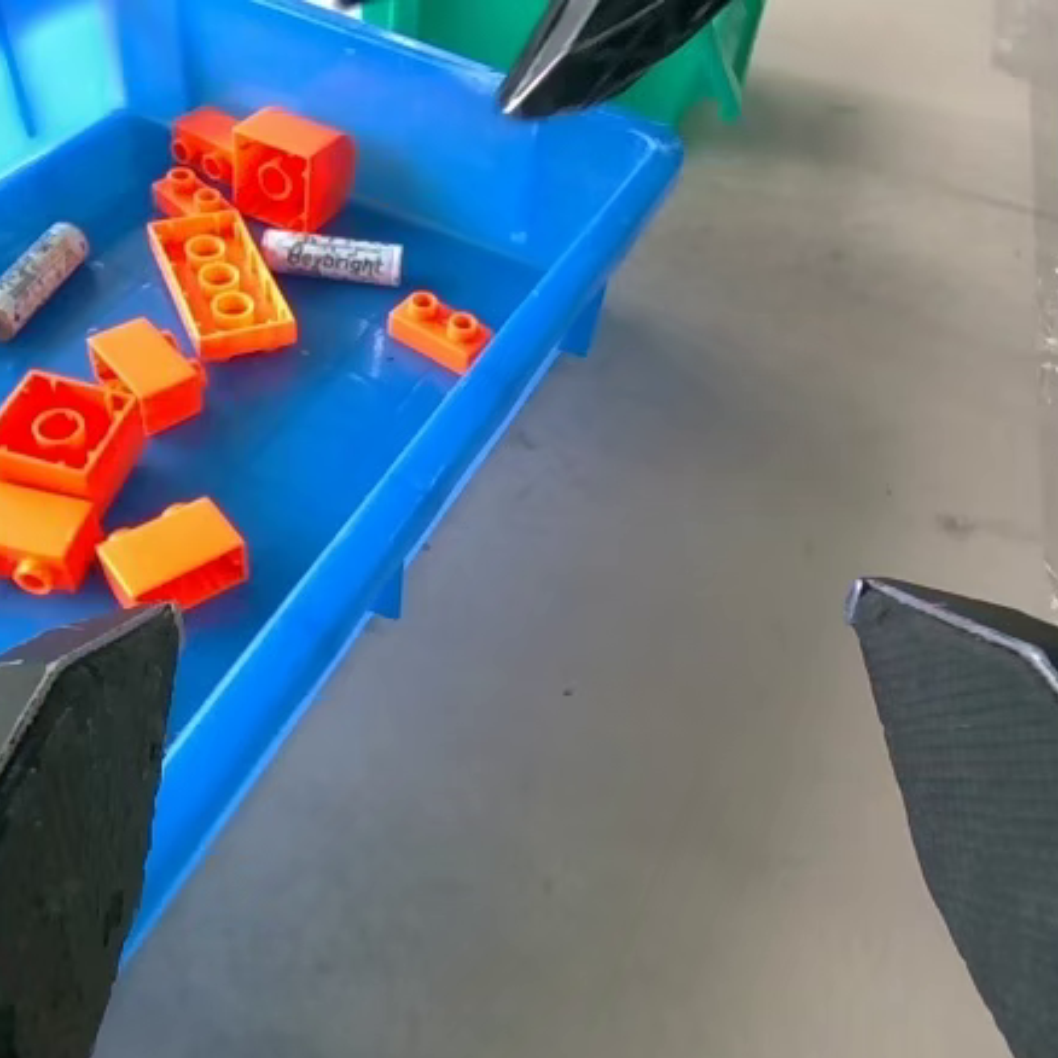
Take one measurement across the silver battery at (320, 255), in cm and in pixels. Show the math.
Physical size ~ 4.3 cm
Endpoints: (263, 248), (402, 266)
Size in the image = sqrt((402 - 263)**2 + (266 - 248)**2) = 140 px
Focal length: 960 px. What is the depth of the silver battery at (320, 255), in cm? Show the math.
Depth = focal length * physical size / size in the image = 960 * 4.3 / 140 = 29.5 cm
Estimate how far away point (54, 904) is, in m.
0.07
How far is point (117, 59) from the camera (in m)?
0.33
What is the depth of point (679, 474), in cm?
28.4
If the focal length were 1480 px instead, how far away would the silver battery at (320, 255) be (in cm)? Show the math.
Depth = focal length * physical size / size in the image = 1480 * 4.3 / 140 = 45.5 cm
